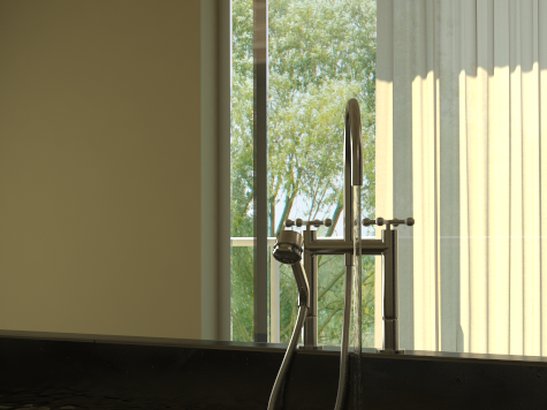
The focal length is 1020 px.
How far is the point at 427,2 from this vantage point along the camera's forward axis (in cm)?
413

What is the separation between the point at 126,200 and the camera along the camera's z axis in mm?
4766

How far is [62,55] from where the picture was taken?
4.96 m

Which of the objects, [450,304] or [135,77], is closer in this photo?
[450,304]

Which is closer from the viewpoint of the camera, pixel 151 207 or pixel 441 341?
pixel 441 341

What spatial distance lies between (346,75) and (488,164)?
0.83 meters

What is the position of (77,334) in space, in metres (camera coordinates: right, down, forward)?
(-0.43, 0.29, 2.24)

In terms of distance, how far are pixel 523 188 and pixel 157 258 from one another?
1.69 m

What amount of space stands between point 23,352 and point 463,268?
223cm

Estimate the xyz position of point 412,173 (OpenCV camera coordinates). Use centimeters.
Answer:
(55, -13, 411)

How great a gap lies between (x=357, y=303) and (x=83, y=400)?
666mm

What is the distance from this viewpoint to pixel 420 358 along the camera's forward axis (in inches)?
72.1

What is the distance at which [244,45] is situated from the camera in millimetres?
4714

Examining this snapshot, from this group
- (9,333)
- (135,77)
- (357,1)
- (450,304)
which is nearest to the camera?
(9,333)

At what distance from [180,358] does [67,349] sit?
0.28 m

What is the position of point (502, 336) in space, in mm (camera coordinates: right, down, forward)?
(876, 506, 3959)

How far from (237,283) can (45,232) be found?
1024 mm

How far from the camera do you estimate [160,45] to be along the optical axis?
4.71 meters

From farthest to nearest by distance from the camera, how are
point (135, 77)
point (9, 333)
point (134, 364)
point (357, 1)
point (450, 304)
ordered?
point (135, 77) → point (357, 1) → point (450, 304) → point (9, 333) → point (134, 364)

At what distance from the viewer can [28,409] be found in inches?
76.0

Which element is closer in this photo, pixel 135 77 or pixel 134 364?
pixel 134 364

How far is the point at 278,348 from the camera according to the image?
1.95m

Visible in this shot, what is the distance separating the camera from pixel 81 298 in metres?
4.86
